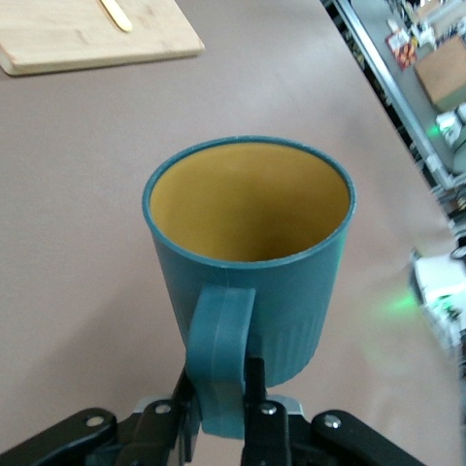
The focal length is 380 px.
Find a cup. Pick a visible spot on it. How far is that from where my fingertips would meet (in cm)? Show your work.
Where the fingertips would meet: at (224, 379), depth ≈ 16.4 cm
Cup: at (248, 214), depth ≈ 18.7 cm
Forward = object depth - fingertip depth = 18.7 - 16.4 = 2.3 cm
Right of the fingertips ≈ 1.1 cm
Down from the fingertips ≈ -7.4 cm
Straight-line distance = √(forward² + right² + down²) = √(2.3² + 1.1² + (-7.4)²) = 7.8 cm
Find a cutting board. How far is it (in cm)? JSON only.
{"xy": [34, 36], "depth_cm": 36.3}
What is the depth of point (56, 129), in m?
0.356
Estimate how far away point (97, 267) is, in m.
0.331
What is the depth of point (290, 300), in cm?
13.1
